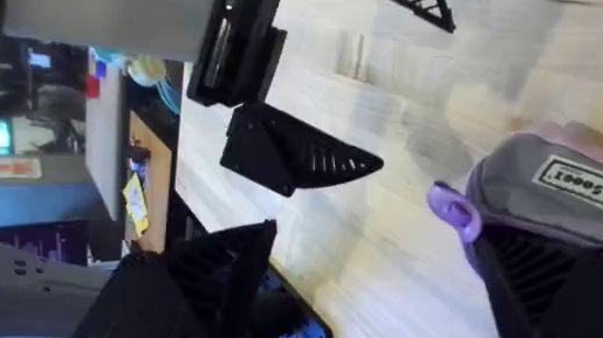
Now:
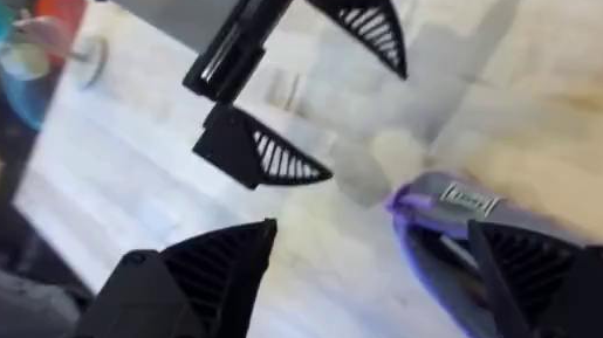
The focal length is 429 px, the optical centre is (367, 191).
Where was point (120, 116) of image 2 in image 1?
hidden
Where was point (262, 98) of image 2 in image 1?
[333, 68]
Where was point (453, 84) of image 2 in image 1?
[538, 12]
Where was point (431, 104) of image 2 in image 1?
[511, 45]
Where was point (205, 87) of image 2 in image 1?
[217, 92]
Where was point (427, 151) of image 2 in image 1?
[513, 107]
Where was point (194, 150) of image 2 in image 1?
[222, 163]
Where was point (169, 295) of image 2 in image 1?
on the gripper
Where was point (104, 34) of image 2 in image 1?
hidden
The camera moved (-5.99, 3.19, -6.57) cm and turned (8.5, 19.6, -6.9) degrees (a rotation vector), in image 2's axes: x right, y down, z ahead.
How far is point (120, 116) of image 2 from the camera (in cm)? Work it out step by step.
Match in image 1: hidden, so can't triangulate
Depth by eye ≈ 69.2 cm
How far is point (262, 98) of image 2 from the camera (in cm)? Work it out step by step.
Match in image 1: (333, 68)
Lens distortion: small
Corrected for the turn = (333, 68) rotated by (-8.5, -19.6, 6.9) degrees = (191, 115)
Disparity in x = 191 − 262 = -71 px
Pixels from centre = 191 − 367 = -176 px
Depth = (focal length × move right − pixels from centre × move ahead) ÷ disparity = (429 × (-5.99) − (-176) × (-6.57)) ÷ (-71) = (-2569.71 − 1156.32) ÷ (-71) = -3726.03 ÷ (-71) = 52.5 cm
